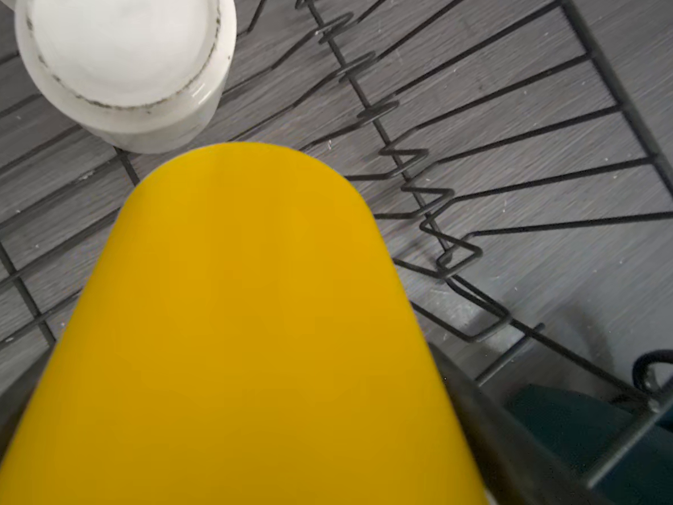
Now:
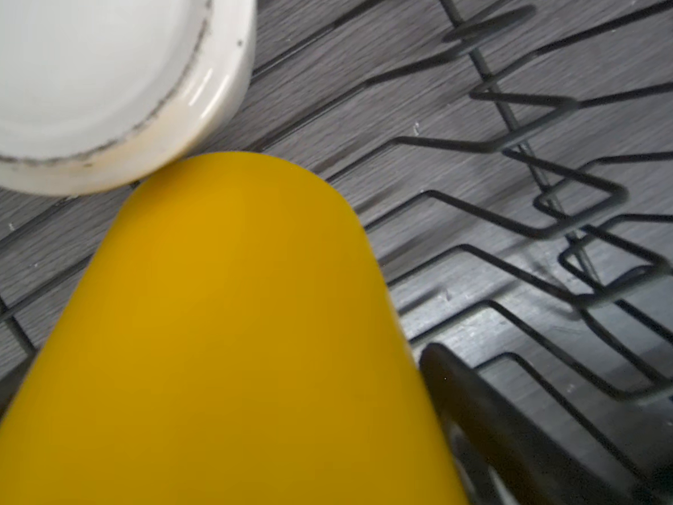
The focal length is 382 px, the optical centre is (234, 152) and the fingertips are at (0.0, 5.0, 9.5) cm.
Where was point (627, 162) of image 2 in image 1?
[454, 160]
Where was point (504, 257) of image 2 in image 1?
[390, 240]
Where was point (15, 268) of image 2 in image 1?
[19, 247]
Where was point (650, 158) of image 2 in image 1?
[465, 155]
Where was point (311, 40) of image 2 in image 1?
[258, 77]
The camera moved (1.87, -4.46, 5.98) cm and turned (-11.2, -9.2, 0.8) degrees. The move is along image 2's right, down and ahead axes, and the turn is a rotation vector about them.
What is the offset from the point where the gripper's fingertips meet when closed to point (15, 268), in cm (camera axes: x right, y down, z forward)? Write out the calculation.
Same point in image 1: (19, 247)
Lens distortion: small
With the camera's turn undone = (19, 247) rotated by (11.2, 9.2, -0.8) degrees = (99, 169)
Parallax in y = 169 - 268 = -99 px
Pixels from centre = 169 - 152 = 17 px
Depth = (focal length · move down - pixels from centre · move ahead) / parallax = (382 · (-4.46) - 17 · 5.98) / (-99) = (-1703.72 - 101.66) / (-99) = -1805.38 / (-99) = 18.2 cm
Right of the camera ≈ -10.5 cm
Down from the camera ≈ 5.2 cm
From the fingertips = (right, down, depth) - fingertips = (-10.5, 5.2, 18.2) - (0.0, 5.0, 9.5) = (-10.5, 0.2, 8.7) cm
Between the fingers? no
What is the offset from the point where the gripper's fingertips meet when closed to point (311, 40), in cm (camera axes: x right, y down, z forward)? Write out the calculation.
Same point in image 1: (258, 77)
Lens distortion: small
With the camera's turn undone = (258, 77) rotated by (11.2, 9.2, -0.8) degrees = (323, -9)
Parallax in y = -9 - 40 = -49 px
Pixels from centre = -9 - 152 = -161 px
Depth = (focal length · move down - pixels from centre · move ahead) / parallax = (382 · (-4.46) - (-161) · 5.98) / (-49) = (-1703.72 - (-962.78)) / (-49) = -740.94 / (-49) = 15.1 cm
Right of the camera ≈ 3.0 cm
Down from the camera ≈ -4.1 cm
From the fingertips = (right, down, depth) - fingertips = (3.0, -4.1, 15.1) - (0.0, 5.0, 9.5) = (3.0, -9.1, 5.6) cm
Between the fingers? no
